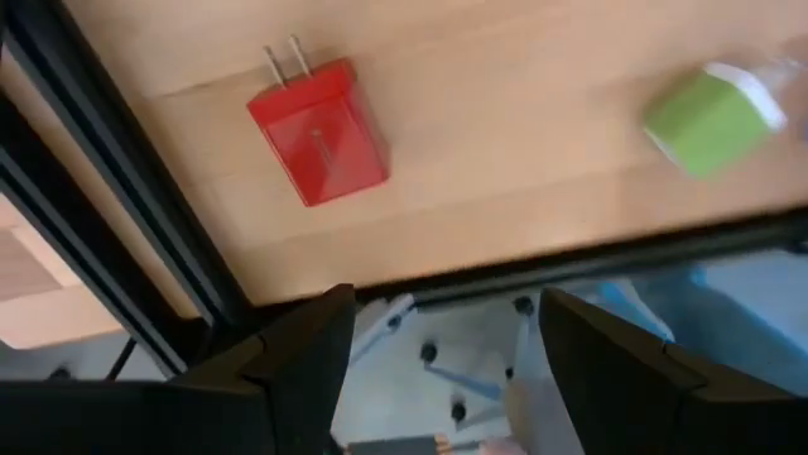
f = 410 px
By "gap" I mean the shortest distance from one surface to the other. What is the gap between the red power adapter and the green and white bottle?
5in.
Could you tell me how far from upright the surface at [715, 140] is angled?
84°.
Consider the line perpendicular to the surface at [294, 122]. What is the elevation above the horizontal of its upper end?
89°.
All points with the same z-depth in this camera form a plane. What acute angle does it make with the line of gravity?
58°.
